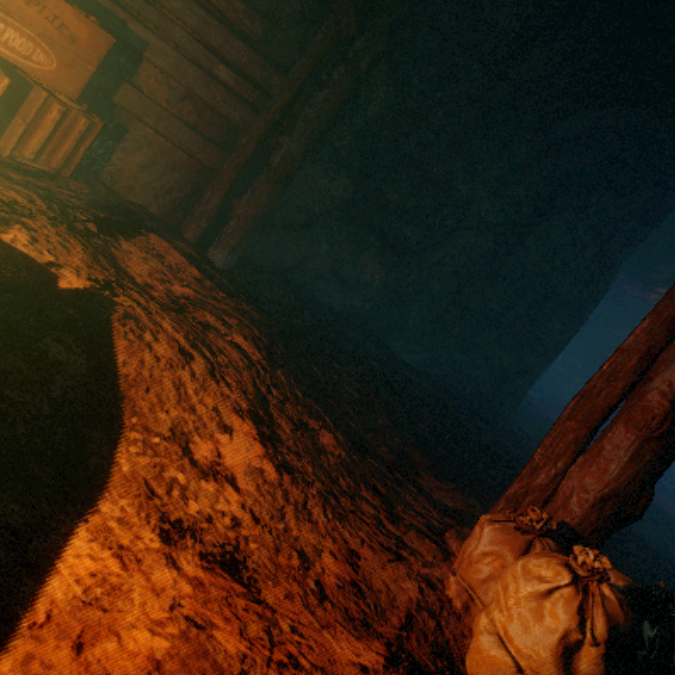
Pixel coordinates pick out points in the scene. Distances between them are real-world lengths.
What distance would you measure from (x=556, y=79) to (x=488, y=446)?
4527 millimetres

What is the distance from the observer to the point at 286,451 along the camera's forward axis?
3128 millimetres

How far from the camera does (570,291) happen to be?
857 cm

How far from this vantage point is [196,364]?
3.06 meters

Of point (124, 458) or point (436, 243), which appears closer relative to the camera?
point (124, 458)

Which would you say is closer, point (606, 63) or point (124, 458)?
point (124, 458)

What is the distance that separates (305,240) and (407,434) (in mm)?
3199

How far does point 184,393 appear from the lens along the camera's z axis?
9.31 ft

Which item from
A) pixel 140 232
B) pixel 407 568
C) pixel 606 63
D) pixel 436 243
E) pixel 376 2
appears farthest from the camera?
pixel 436 243

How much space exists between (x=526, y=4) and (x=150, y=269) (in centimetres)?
497

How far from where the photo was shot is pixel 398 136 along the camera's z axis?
21.6 feet

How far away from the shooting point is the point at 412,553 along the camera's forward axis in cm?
305

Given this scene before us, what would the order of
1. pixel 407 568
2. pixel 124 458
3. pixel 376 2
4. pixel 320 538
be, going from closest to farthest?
pixel 124 458, pixel 320 538, pixel 407 568, pixel 376 2

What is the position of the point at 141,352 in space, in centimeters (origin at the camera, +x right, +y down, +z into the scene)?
(-98, 6, 276)

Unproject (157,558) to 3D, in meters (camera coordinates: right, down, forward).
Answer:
(-0.62, 0.75, 1.99)

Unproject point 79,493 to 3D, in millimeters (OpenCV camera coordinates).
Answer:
(-915, 537, 2013)

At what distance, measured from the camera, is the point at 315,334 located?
636 centimetres

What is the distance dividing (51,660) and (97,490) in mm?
672

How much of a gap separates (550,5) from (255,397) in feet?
17.0

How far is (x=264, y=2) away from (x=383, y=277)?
3.87 m

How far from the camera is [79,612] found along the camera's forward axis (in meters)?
1.62

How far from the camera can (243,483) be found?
269 cm

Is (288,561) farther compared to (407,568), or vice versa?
(407,568)
